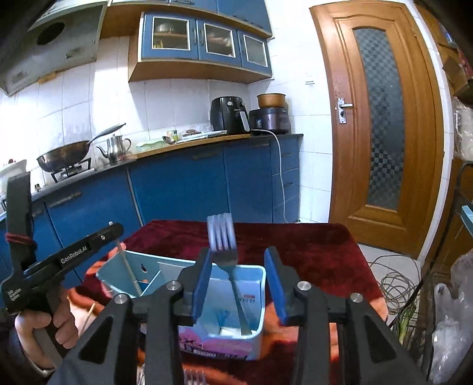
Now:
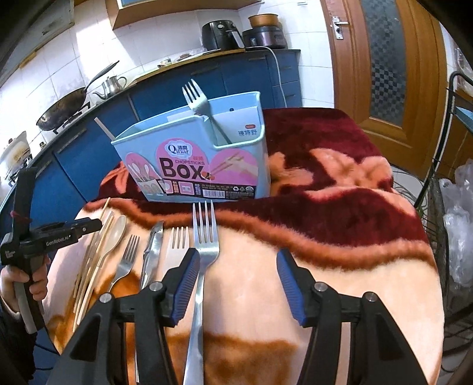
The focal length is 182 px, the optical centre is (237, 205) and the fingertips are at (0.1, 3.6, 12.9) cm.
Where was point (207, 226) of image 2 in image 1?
[197, 383]
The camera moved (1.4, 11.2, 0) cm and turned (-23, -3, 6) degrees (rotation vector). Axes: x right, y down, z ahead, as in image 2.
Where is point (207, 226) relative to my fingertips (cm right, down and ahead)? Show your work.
Match in image 1: (197, 383)
Lens distortion: too large to triangulate
Estimated depth ≈ 18.3 cm
Right of the camera = (x - centre x) · depth / focal length = (207 - 237) · 18.3 / 182 = -3.0 cm
Down from the camera = (y - centre y) · depth / focal length = (226 - 205) · 18.3 / 182 = 2.1 cm
From the fingertips = (right, down, depth) - fingertips = (-3.0, 2.1, 18.3) - (0.1, 3.6, 12.9) = (-3.1, -1.5, 5.4) cm
Between the fingers? no
